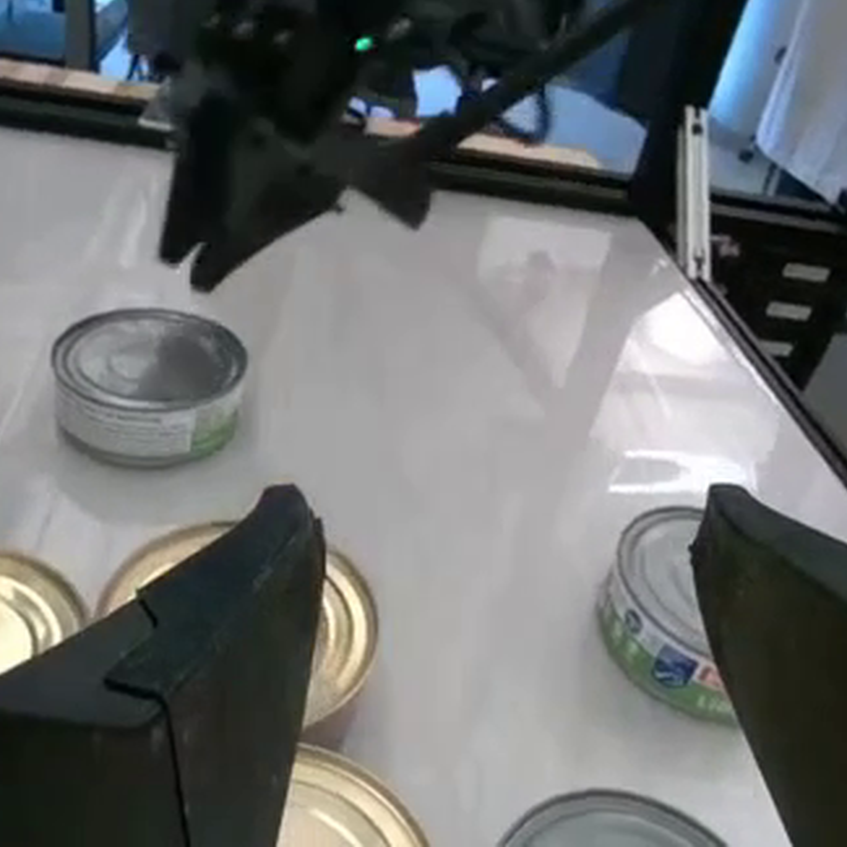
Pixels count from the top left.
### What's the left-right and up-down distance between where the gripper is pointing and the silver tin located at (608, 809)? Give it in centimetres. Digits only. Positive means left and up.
(-4.1, -14.0)

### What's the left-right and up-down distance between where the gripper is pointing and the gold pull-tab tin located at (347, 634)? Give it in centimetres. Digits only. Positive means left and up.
(3.6, -10.8)

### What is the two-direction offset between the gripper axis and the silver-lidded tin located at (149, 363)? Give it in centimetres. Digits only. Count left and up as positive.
(13.7, -6.5)

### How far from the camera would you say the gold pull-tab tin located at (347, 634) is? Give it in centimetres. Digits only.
26.4

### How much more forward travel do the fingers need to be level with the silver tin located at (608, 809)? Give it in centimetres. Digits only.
8.8

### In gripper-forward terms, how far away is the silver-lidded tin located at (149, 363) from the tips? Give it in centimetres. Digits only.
26.4

